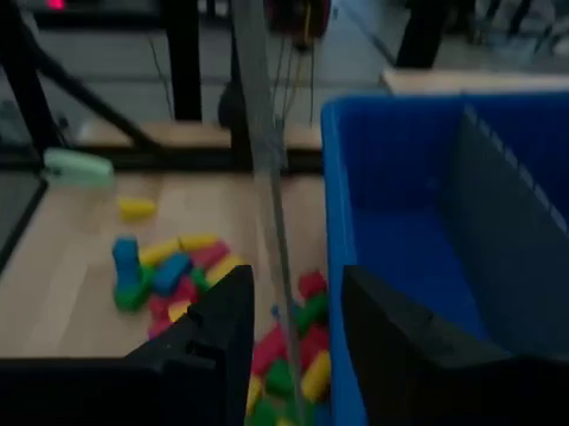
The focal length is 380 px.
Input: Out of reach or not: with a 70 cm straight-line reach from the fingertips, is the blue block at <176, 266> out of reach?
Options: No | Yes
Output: No
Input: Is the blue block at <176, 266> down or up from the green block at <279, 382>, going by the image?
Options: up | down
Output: up
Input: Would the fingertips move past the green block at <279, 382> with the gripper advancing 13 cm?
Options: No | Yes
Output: No
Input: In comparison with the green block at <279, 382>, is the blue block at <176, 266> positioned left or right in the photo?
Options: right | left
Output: left
